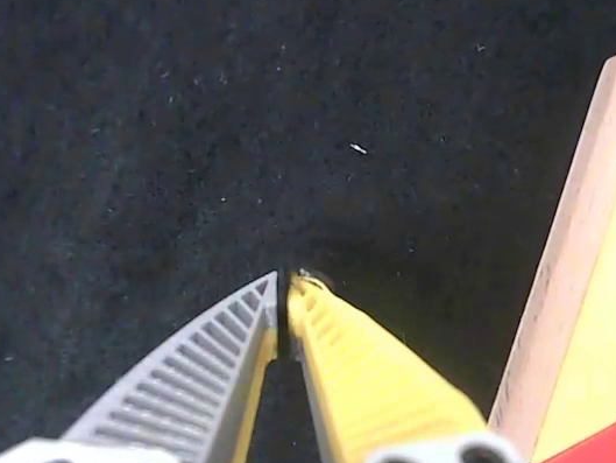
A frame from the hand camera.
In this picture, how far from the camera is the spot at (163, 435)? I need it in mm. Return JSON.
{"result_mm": 82}
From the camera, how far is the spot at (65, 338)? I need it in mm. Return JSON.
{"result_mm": 140}
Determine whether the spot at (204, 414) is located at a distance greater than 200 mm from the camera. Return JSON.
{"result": false}
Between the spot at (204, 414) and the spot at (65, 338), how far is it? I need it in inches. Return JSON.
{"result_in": 2.8}
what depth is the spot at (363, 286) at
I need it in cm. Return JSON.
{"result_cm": 14.0}
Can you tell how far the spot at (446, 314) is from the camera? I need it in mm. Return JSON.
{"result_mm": 141}
